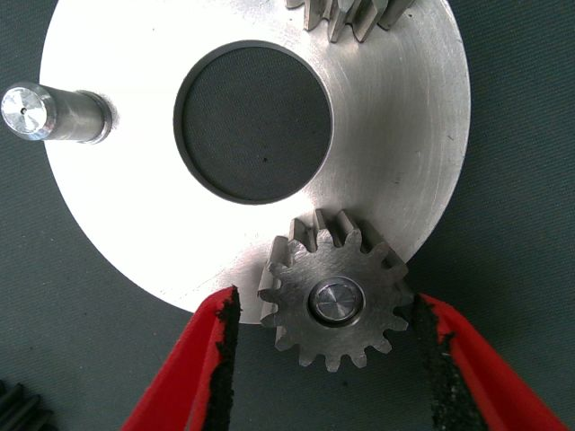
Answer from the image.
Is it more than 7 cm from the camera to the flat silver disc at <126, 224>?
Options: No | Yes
Yes
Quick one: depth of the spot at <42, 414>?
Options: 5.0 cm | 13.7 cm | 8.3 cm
13.7 cm
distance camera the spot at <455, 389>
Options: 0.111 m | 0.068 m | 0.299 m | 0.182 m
0.068 m
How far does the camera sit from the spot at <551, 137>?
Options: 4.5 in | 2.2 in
4.5 in
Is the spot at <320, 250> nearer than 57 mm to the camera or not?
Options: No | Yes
No
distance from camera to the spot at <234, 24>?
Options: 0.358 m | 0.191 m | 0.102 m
0.102 m
